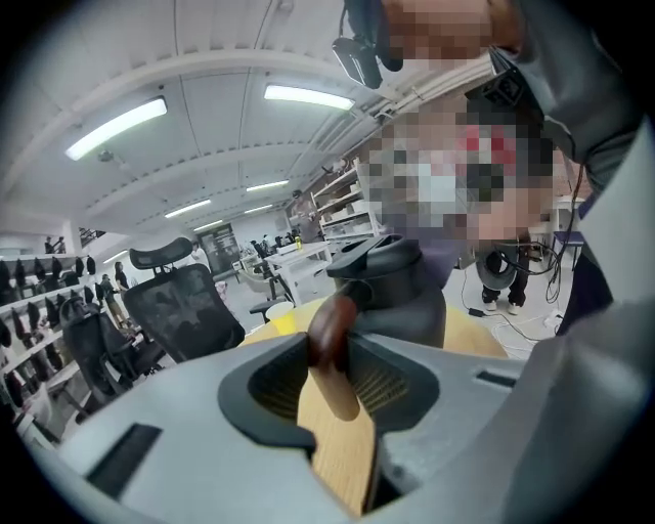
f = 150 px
Operator: is the surface at (263, 151) more distant from the lens than the surface at (191, 203)
True or false?
Robot: False
Operator: depth from camera for the surface at (233, 338)
Roughly is fine.
Robot: 0.8 metres
Operator: what depth is the surface at (224, 158) at
Roughly is fine.
Robot: 2.3 metres
Operator: Where along the depth axis is the surface at (350, 195), counting from the camera? Roughly is fine.
Robot: 3.2 metres
Operator: Estimate the true distance between the surface at (342, 173) and the surface at (233, 338). Roughly is fine.
Robot: 3.5 metres
Operator: Find the distance between the surface at (342, 173) and the camera. Roughly is fine.
Robot: 3.2 metres
Operator: Camera distance of the surface at (214, 238)? Roughly is fine.
Robot: 4.5 metres
